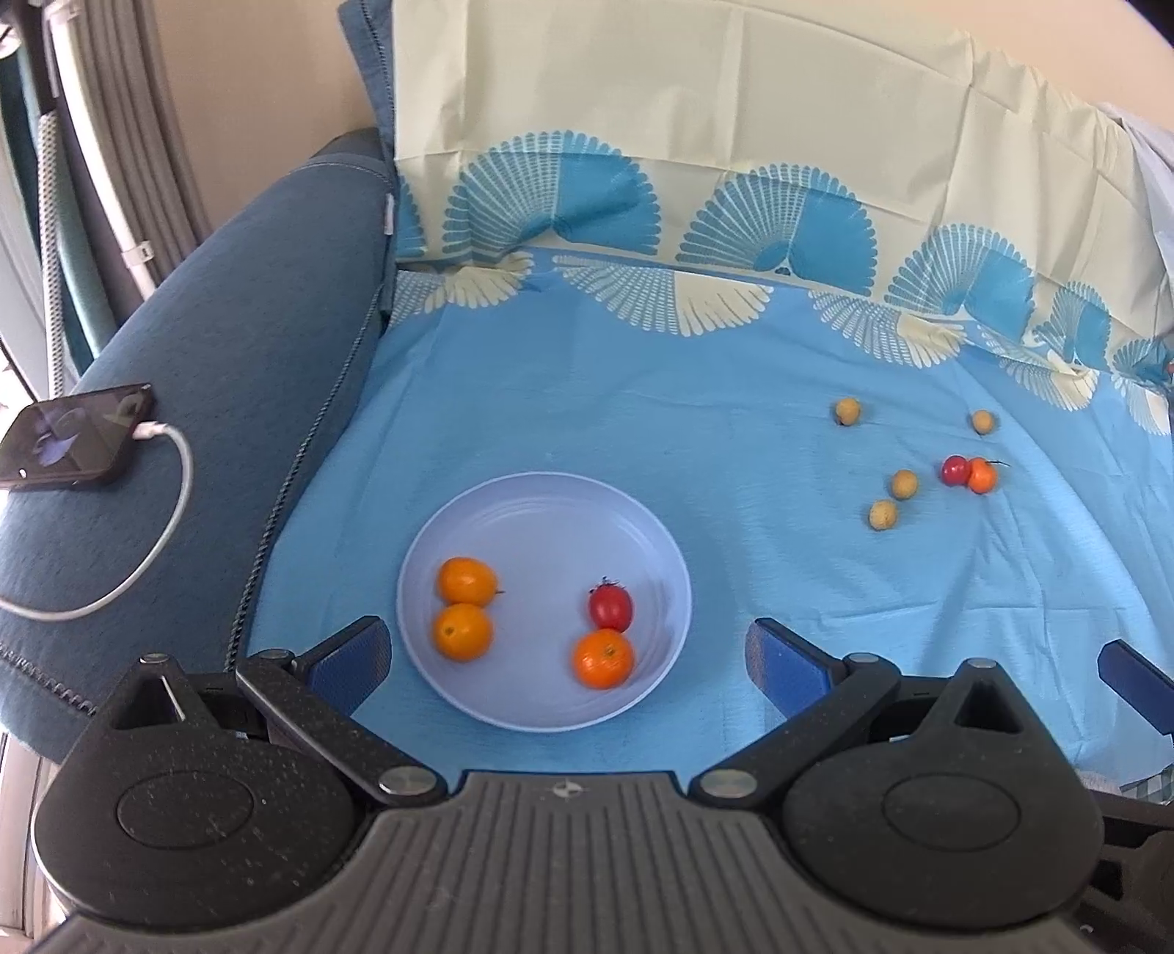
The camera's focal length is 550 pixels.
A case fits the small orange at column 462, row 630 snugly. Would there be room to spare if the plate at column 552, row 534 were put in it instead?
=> no
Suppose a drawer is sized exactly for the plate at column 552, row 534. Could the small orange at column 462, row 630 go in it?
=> yes
